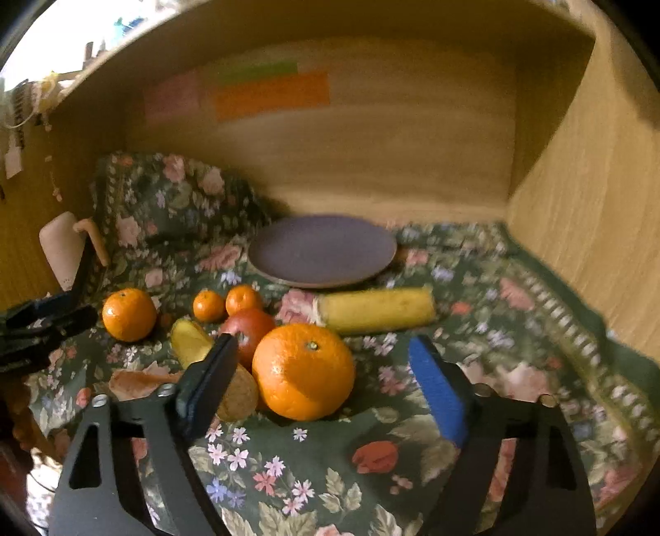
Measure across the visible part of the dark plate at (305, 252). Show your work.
Physical size ≈ 18.9 cm
Opposite edges: (248, 251), (395, 251)
Size in pixels = 395 - 248 = 147 px
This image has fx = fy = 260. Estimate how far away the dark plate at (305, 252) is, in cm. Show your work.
Depth = focal length * physical size / size in pixels = 260 * 18.9 / 147 = 33.4 cm
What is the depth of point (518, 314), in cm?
21.8
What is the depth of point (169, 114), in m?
0.36
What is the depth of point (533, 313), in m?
0.22
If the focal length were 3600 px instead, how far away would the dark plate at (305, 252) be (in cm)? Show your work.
Depth = focal length * physical size / size in pixels = 3600 * 18.9 / 147 = 462.9 cm
